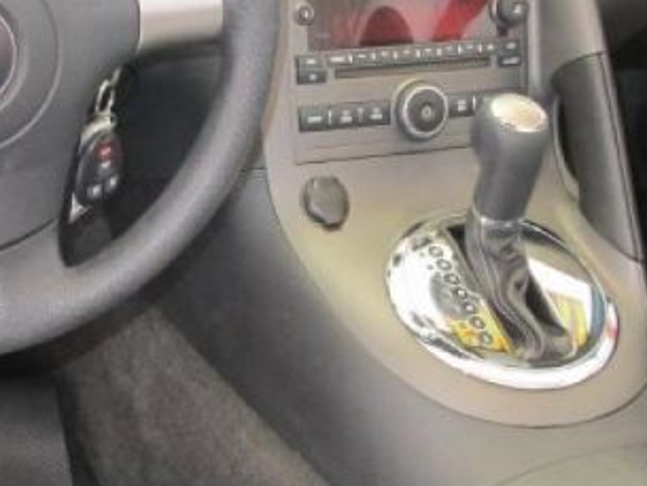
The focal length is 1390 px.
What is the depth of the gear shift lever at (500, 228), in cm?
117.5
